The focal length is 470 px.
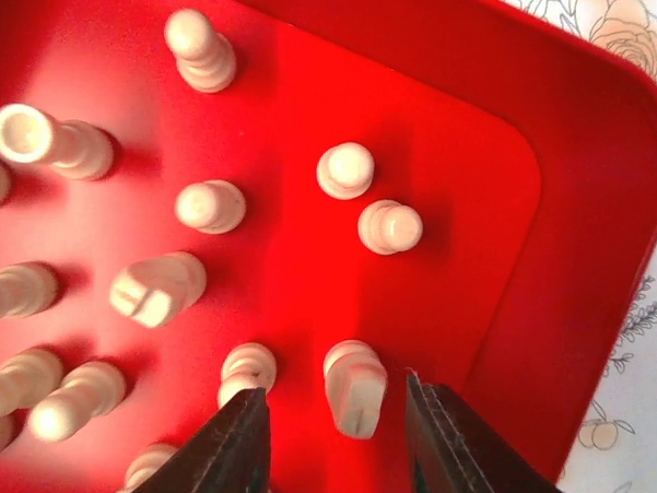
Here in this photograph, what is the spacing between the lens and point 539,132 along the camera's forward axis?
132 millimetres

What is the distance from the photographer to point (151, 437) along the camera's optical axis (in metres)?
0.140

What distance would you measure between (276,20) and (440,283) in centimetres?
9.0

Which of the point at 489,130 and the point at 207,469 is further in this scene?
the point at 489,130

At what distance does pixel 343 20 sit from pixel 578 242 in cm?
8.2

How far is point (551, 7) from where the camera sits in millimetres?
143

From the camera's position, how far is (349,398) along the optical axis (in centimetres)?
10.7

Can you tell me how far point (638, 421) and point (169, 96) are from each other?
17.9 centimetres

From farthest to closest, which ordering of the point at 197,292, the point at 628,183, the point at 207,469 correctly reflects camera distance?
the point at 197,292 > the point at 628,183 > the point at 207,469

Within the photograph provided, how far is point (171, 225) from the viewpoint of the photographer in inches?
5.37

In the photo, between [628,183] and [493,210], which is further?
[493,210]

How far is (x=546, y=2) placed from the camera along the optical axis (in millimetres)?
143

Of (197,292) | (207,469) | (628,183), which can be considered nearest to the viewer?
(207,469)

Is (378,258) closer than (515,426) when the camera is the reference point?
No

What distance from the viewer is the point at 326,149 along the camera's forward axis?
0.449 feet

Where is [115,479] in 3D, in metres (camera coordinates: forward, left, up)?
(0.140, 0.064, -0.070)

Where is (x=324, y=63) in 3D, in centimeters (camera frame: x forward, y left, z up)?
(13.5, 0.1, 5.3)

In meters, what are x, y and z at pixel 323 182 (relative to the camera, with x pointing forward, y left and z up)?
(0.132, 0.001, 0.018)

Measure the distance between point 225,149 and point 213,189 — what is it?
0.086ft

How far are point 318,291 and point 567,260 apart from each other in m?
0.068

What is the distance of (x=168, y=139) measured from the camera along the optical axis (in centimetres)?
13.5

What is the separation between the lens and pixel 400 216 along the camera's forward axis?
0.114 meters

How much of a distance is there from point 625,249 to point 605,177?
0.075 feet
